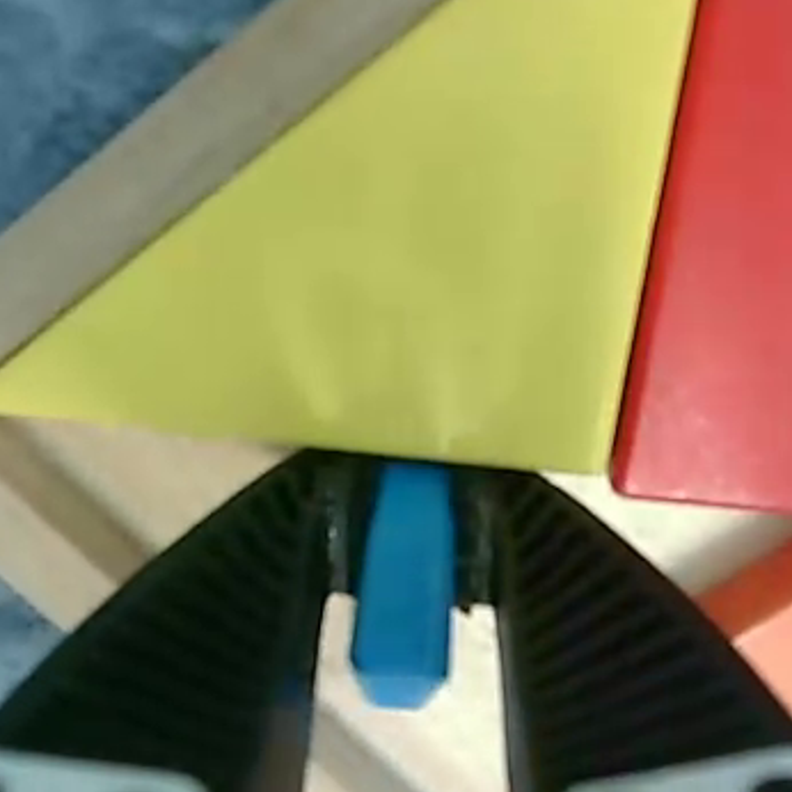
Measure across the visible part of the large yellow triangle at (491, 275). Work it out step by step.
Physical size ~ 4.5 cm
Opposite edges: (341, 90), (614, 425)
Apparent size = sqrt((614 - 341)**2 + (425 - 90)**2) = 432 px
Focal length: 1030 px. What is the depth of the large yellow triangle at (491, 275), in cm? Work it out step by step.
Depth = focal length * physical size / apparent size = 1030 * 4.5 / 432 = 10.7 cm
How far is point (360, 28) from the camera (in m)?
0.098
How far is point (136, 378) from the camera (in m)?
0.111
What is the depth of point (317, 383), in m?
0.110
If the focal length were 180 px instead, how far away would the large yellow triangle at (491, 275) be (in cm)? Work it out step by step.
Depth = focal length * physical size / apparent size = 180 * 4.5 / 432 = 1.9 cm
